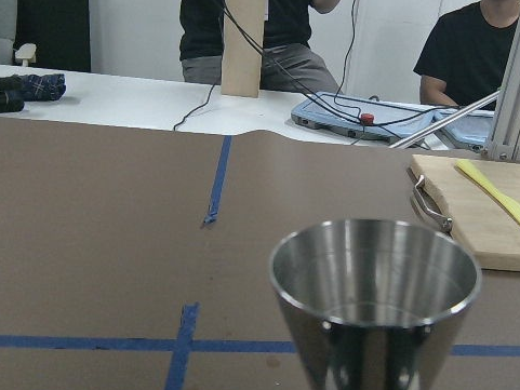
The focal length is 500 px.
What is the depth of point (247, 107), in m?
1.19
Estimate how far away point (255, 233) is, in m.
0.45
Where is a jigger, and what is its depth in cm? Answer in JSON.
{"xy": [375, 305], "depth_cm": 17.8}
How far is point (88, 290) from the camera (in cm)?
35.3
